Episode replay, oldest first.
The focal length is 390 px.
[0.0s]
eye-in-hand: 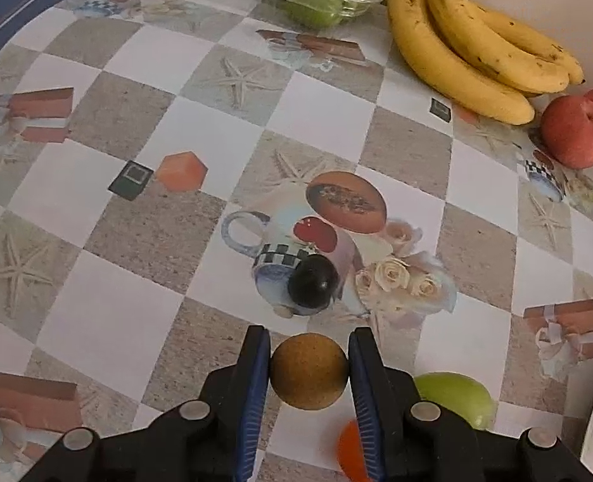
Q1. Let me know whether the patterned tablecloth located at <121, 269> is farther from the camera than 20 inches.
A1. No

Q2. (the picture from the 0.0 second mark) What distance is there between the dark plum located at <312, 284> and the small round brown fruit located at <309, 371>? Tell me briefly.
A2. Just about 3.3 inches.

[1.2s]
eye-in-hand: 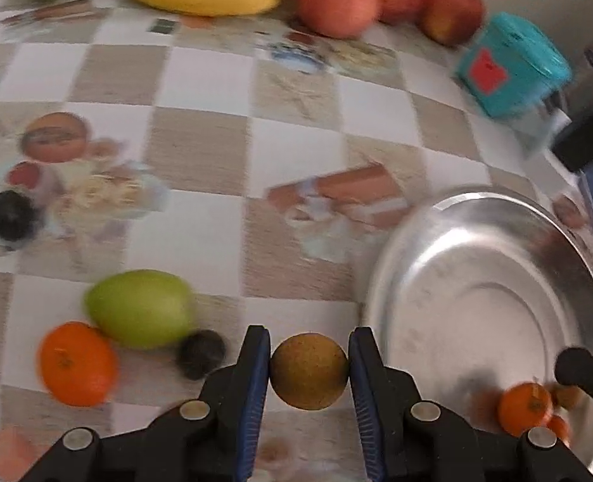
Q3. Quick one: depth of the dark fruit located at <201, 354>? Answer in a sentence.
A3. I'd say 6.7 inches.

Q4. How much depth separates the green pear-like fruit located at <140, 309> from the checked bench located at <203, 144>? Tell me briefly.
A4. Looks like 3.1 inches.

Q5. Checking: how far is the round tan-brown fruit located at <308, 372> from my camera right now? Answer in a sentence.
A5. It's roughly 4.4 inches from the lens.

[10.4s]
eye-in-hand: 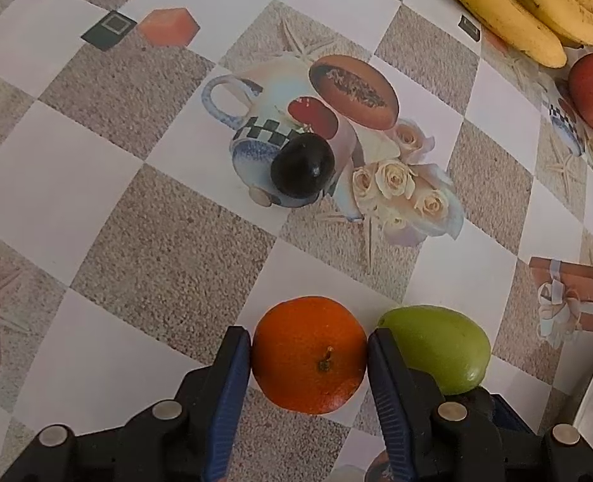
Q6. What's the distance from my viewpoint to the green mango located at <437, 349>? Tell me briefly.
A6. Roughly 5.6 inches from the viewpoint.

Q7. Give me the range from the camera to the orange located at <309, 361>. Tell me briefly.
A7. 4.4 inches.

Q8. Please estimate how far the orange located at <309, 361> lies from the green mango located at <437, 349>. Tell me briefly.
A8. Close to 2.3 inches.

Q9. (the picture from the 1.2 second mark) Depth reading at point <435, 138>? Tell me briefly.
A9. 11.7 inches from the camera.

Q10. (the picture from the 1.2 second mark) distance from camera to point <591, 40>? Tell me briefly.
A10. 16.4 inches from the camera.

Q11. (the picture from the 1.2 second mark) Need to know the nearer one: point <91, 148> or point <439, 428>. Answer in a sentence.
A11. Point <439, 428> is the nearer one.

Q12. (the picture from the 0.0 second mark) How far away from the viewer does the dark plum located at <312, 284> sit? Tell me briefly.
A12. Close to 7.6 inches.

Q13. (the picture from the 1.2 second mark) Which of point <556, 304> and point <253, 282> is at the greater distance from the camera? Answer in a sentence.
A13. Point <556, 304> is more distant.

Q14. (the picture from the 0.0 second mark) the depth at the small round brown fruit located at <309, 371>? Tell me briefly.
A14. About 4.4 inches from the camera.

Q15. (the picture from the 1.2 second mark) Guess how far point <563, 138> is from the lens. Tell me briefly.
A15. Somewhere near 11.3 inches.

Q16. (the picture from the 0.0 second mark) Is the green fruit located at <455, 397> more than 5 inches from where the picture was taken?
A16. Yes

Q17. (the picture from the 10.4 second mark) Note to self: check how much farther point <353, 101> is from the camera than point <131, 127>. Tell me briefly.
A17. 1.4 inches farther.

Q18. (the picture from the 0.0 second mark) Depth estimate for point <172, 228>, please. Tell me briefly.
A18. 8.4 inches or so.

